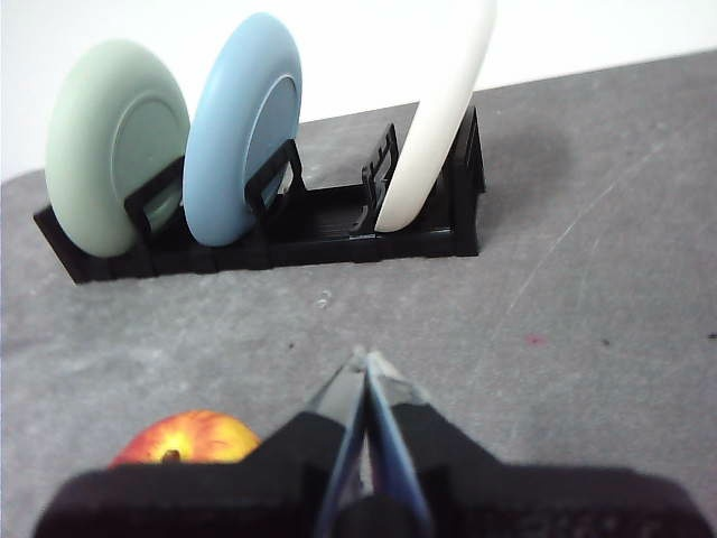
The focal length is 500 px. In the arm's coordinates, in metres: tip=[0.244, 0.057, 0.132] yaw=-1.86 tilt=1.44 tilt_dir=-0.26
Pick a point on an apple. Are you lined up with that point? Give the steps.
Apple: at (185, 441)
Spot straight below the gripper: below the picture
Gap right in the picture: about -0.091 m
Gap up in the picture: about 0.046 m
Picture right, in the arm's axes = (cos(yaw), sin(yaw)) = (cos(-1.86), sin(-1.86)) = (-0.285, -0.958)
Picture up, in the arm's axes = (-sin(yaw), cos(yaw)) = (0.958, -0.285)
Move = gap right * picture right + gap up * picture up = -0.091 * (-0.285, -0.958) + 0.046 * (0.958, -0.285) = (0.070, 0.074) m
Target = tip + move = (0.244, 0.057) + (0.070, 0.074) = (0.314, 0.131) m
Distance to move = sqrt(0.070^2 + 0.074^2) = 0.102 m
Lined up (within 0.02 m)? 0.102 >= 0.02, so no
